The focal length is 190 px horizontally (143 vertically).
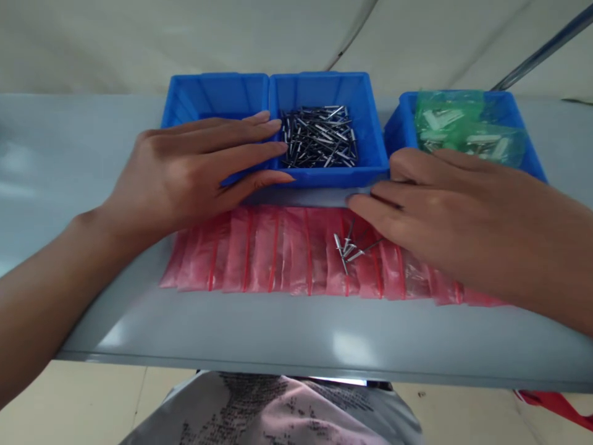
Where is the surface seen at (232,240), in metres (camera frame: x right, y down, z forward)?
(-0.058, 0.021, 0.171)

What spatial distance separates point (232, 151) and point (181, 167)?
0.034 metres

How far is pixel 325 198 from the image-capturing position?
20.2cm

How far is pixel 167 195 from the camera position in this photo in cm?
10.8

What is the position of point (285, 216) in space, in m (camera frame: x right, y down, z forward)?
(-0.011, -0.007, 0.186)

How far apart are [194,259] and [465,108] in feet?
0.977

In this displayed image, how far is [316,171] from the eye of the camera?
159 millimetres

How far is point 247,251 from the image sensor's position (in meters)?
0.170

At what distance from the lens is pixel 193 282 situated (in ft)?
0.522

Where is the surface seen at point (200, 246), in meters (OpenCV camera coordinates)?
(-0.086, 0.028, 0.168)

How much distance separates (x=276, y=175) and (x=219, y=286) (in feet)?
0.427

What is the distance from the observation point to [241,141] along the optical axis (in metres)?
0.134

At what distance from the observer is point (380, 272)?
169mm

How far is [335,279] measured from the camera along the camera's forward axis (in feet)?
0.548

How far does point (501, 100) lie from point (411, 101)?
8.5cm

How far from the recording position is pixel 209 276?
0.160m
